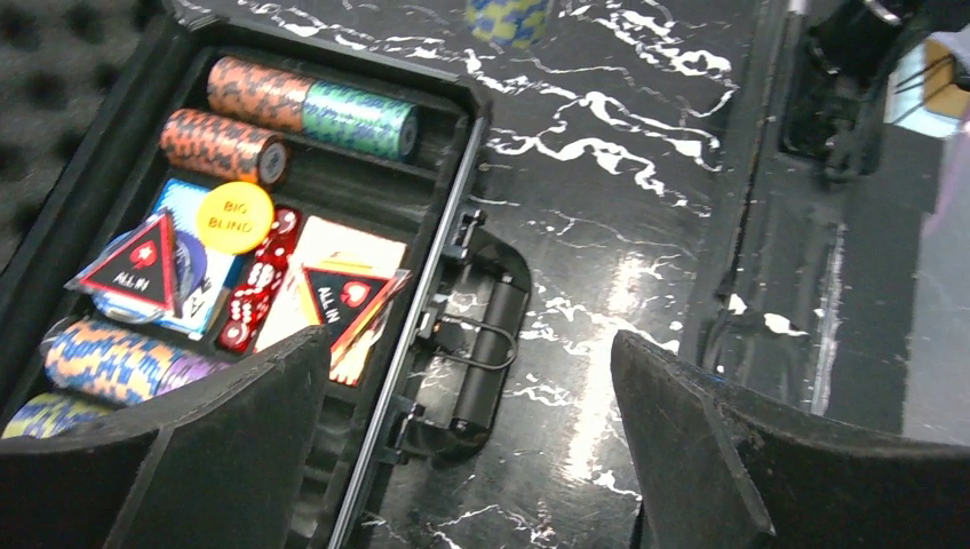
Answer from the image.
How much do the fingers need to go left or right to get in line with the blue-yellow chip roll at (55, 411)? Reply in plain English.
Roughly 9.1in to the left for the blue-yellow chip roll at (55, 411).
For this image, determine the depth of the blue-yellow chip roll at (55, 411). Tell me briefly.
Estimated at 10.6in.
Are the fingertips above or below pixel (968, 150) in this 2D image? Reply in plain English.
The fingertips appear below pixel (968, 150) in the 2D image.
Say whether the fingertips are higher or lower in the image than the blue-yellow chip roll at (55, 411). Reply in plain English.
The fingertips are higher in the image.
